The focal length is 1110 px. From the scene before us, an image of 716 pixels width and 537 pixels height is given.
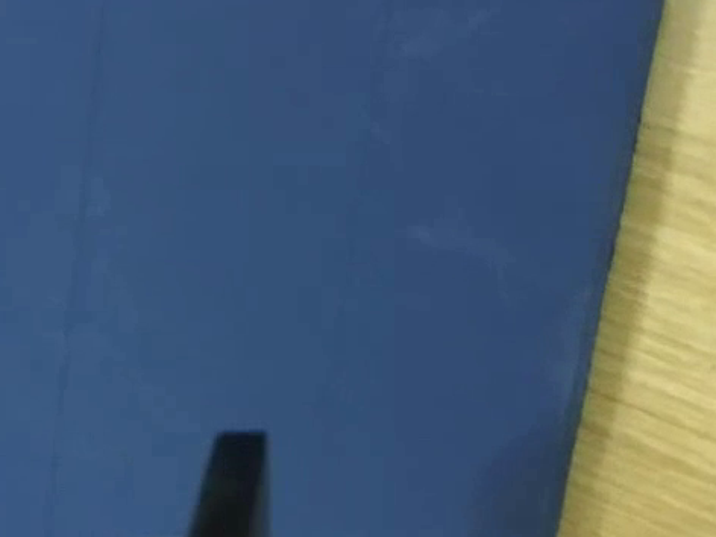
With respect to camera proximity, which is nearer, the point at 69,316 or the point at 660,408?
the point at 660,408

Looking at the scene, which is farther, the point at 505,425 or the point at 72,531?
the point at 72,531

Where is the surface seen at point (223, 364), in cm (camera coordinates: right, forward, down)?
(-3.3, 26.8, 2.3)

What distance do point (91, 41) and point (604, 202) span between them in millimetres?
126

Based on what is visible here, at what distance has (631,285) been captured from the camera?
0.819ft

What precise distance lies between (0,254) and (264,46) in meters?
0.085

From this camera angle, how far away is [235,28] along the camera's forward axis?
262 millimetres

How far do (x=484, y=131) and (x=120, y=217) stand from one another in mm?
90

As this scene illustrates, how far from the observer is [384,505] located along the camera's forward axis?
260 millimetres

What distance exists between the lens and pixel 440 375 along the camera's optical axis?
0.254 m

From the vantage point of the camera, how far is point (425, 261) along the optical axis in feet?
0.834

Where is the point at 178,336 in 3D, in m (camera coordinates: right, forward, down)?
(-0.044, 0.271, 0.017)

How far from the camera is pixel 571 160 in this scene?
245mm

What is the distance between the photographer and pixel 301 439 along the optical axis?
0.869 feet

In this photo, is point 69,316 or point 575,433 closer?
point 575,433

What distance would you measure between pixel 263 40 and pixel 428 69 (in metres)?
0.039

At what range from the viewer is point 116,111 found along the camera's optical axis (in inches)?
10.63
